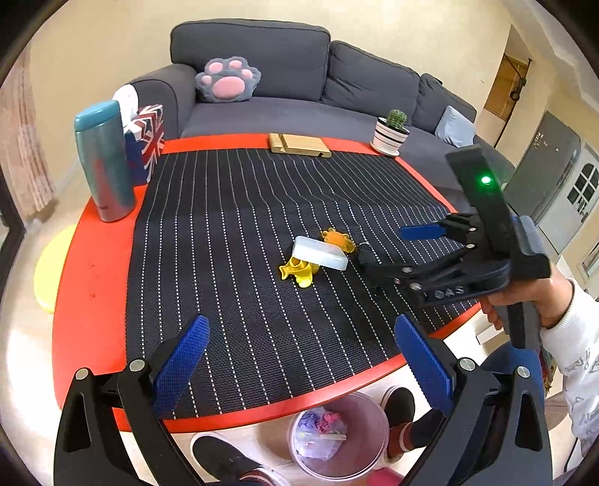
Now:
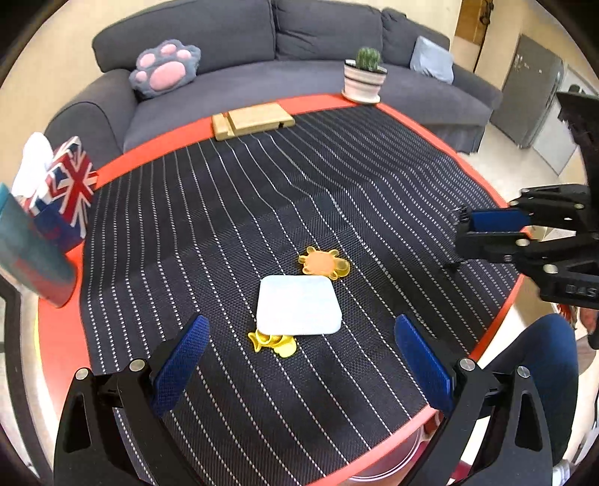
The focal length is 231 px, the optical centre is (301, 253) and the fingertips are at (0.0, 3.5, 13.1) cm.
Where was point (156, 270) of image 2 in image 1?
[218, 216]
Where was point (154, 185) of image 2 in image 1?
[219, 165]
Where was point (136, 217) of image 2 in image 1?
[202, 182]
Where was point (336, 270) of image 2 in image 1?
[346, 245]
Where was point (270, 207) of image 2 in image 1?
[307, 200]
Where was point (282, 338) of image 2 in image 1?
[307, 265]
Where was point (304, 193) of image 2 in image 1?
[331, 199]
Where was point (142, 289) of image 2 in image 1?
[202, 225]
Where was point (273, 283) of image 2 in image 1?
[305, 239]
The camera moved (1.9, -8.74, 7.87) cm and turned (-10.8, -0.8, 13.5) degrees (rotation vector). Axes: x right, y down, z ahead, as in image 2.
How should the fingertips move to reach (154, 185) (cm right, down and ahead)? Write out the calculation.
In image 1: (219, 165)
Lens distortion: too large to triangulate
Estimated depth ≈ 25.0 cm
Right of the camera ≈ -19.6 cm
Down from the camera ≈ -9.0 cm
Offset = (right, down, depth) − fingertips = (-19.6, -9.0, 25.0) − (0.0, 3.5, 13.1) = (-19.6, -12.5, 11.9) cm
If I closed now, would that point be between the fingertips? no
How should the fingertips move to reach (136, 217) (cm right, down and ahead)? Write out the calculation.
In image 1: (202, 182)
Lens distortion: large, but it mostly cancels out here
With the camera's turn undone = (202, 182) rotated by (10.8, 0.8, -13.5) degrees = (179, 159)
Shift in y = 159 − 217 = -58 px
Pixels from centre = 159 − 253 = -94 px
Depth = (focal length × move down − pixels from centre × move ahead) ÷ shift = (231 × (-8.74) − (-94) × 7.87) ÷ (-58) = (-2018.94 − (-739.78)) ÷ (-58) = -1279.16 ÷ (-58) = 22.1 cm
Right of the camera ≈ -19.7 cm
Down from the camera ≈ -4.3 cm
Offset = (right, down, depth) − fingertips = (-19.7, -4.3, 22.1) − (0.0, 3.5, 13.1) = (-19.7, -7.8, 9.0) cm
If I closed now, would that point be between the fingertips? no
